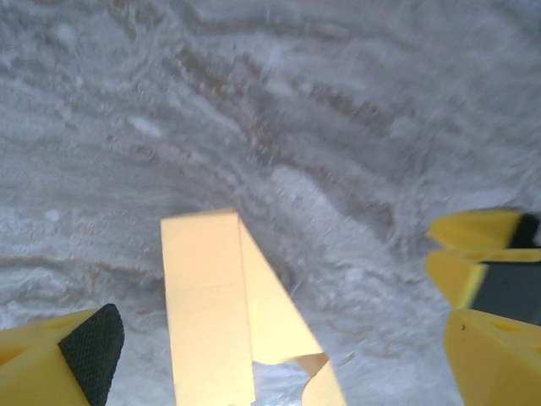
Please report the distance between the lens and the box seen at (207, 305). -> approx. 17.2 cm
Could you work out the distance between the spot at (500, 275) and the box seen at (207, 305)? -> approx. 15.6 cm
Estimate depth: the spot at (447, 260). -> approx. 19.9 cm
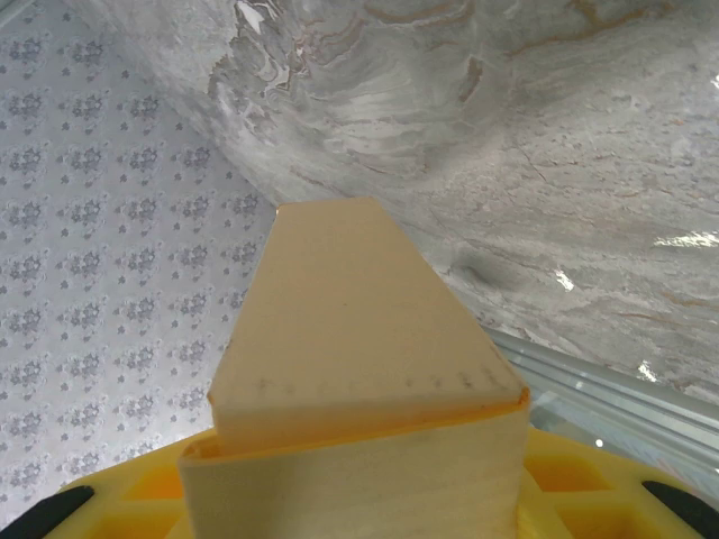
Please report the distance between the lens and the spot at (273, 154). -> approx. 46.1 cm
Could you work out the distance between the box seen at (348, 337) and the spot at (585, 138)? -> approx. 11.5 cm
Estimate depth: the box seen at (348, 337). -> approx. 6.5 cm
